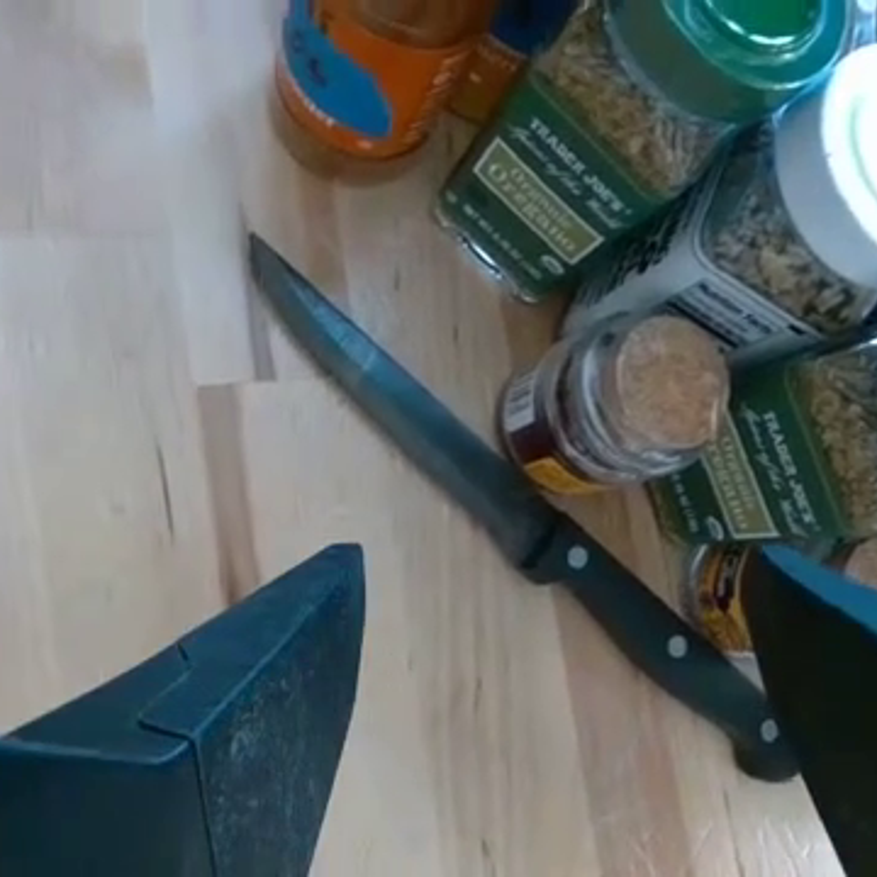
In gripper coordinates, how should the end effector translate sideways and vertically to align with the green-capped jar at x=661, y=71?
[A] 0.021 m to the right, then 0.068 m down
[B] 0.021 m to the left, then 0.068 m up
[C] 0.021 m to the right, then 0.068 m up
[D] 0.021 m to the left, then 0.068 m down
C
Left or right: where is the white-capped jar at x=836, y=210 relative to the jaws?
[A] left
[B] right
B
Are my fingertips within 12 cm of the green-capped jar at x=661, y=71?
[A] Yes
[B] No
A
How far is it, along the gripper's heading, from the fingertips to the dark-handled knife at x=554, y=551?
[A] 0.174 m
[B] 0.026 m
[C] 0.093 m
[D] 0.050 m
C
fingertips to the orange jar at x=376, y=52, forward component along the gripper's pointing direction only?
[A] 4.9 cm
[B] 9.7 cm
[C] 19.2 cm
B
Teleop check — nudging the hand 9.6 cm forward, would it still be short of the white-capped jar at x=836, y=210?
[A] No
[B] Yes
A
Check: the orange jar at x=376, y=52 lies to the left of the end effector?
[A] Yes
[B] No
A
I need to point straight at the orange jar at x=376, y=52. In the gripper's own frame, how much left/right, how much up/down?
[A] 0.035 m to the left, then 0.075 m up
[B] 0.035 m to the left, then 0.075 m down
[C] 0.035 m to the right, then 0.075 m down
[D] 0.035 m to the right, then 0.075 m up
A
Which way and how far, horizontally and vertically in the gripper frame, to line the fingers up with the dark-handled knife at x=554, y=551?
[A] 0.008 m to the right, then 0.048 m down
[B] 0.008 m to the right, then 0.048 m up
A
